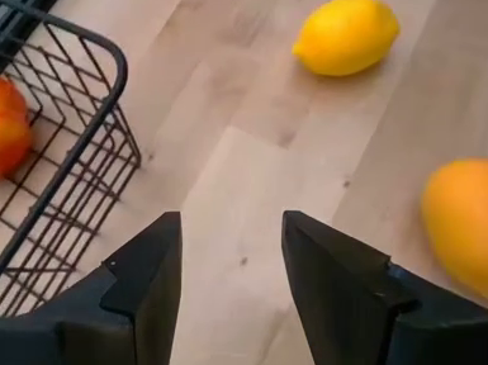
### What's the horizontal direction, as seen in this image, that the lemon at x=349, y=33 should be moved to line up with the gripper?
Left.

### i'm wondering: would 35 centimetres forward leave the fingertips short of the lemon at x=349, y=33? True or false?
False.

